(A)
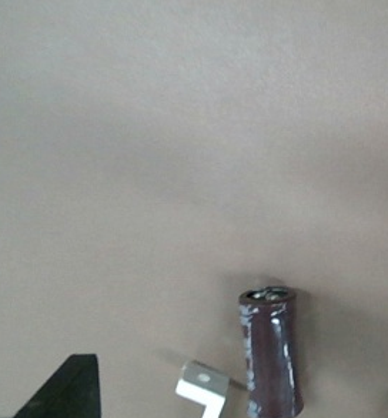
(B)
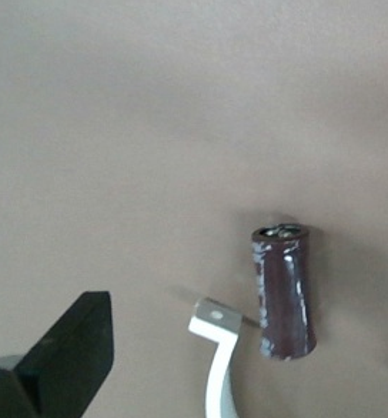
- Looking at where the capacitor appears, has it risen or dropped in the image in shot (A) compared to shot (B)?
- dropped
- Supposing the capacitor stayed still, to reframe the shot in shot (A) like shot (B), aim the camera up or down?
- down
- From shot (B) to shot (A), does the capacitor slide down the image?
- yes
